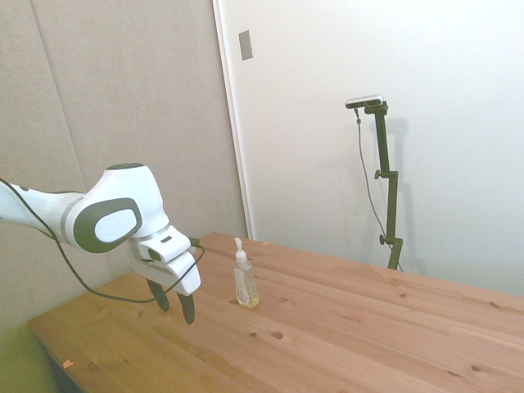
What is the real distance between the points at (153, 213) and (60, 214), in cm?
15.0
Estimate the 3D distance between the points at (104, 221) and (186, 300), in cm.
24.1
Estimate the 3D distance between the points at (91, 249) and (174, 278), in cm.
16.1
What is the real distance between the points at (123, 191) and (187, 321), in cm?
30.5
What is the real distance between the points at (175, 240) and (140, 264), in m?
0.143
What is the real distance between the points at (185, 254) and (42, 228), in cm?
24.9
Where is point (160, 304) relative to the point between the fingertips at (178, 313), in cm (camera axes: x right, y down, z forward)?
-4.1, -1.8, 1.1
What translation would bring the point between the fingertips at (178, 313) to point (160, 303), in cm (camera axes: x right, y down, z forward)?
-4.4, -2.0, 1.2
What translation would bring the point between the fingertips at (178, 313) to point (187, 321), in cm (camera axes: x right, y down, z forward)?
3.1, 0.1, -4.0
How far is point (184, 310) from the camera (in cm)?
66.3
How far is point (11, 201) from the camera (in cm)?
51.8
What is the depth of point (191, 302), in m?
0.671
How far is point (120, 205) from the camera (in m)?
0.540
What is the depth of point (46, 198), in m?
0.568
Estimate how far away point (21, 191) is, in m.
0.533
